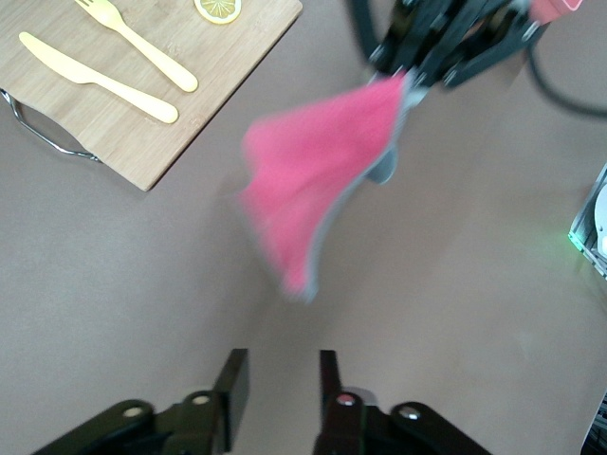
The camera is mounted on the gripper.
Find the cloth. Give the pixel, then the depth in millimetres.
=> [318, 185], 243 mm
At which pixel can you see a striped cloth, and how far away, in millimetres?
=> I don't see any striped cloth in this image.
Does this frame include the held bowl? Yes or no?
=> No.
